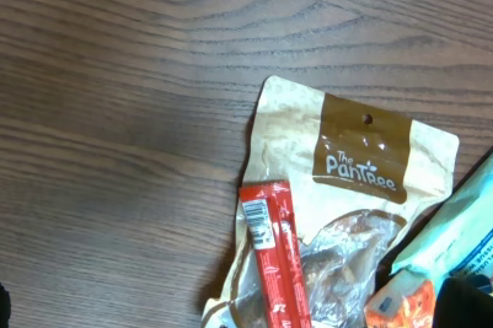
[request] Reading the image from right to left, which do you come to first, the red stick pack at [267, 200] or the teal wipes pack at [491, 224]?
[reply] The teal wipes pack
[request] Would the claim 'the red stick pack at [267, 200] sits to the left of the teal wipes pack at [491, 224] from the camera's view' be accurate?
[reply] Yes
